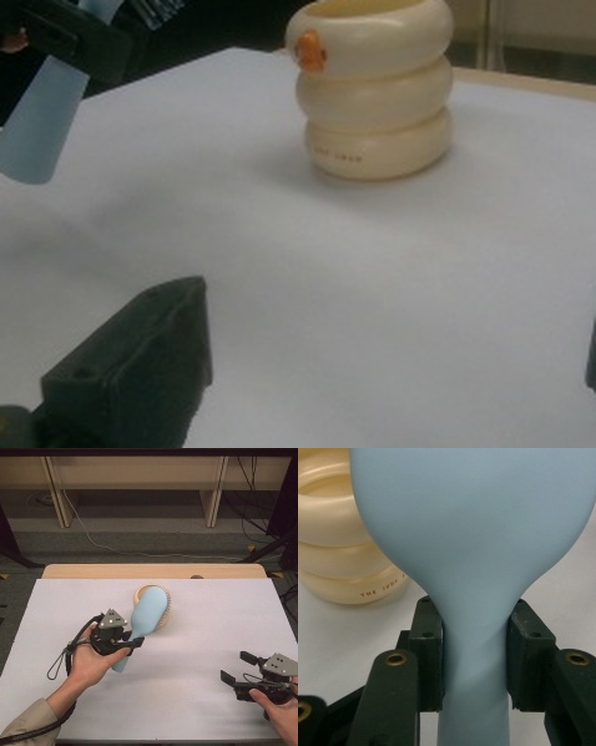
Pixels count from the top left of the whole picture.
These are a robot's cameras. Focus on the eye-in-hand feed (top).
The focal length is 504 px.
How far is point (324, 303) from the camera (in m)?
0.243
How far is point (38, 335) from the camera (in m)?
0.246
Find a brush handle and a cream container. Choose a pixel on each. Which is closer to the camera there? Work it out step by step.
Brush handle: pixel (40, 125), depth ≈ 24.9 cm
Cream container: pixel (375, 90), depth ≈ 29.4 cm
Compare the depths: 24.9 < 29.4
Answer: brush handle
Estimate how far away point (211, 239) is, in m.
0.299
